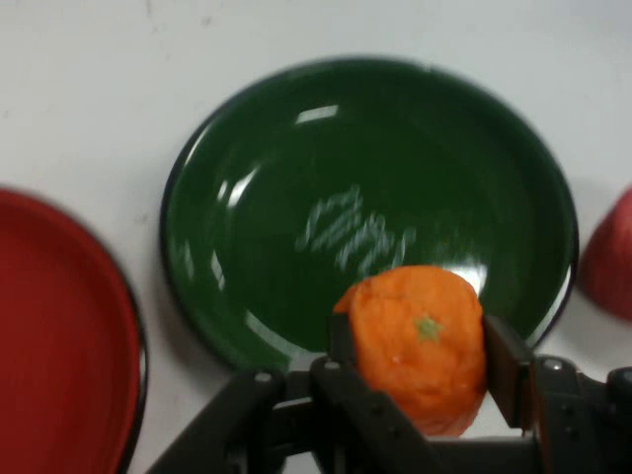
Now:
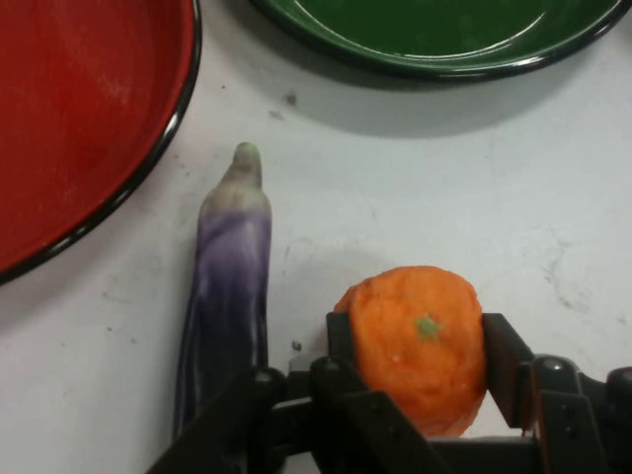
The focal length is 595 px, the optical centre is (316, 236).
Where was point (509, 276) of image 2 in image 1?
out of view
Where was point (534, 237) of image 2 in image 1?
out of view
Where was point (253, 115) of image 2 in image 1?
hidden
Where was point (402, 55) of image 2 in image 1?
hidden
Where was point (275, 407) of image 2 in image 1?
on the gripper
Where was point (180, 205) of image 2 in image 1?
out of view
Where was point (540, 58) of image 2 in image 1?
hidden
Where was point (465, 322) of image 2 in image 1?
moved
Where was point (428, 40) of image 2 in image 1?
hidden
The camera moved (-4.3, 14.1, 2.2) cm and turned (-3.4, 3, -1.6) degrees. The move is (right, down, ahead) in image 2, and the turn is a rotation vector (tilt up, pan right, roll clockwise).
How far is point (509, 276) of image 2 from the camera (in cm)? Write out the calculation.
Same point in image 1: out of view, so can't triangulate
Depth by eye ≈ 25.4 cm
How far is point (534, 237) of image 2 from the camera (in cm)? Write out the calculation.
Same point in image 1: out of view, so can't triangulate
Depth by eye ≈ 26.1 cm
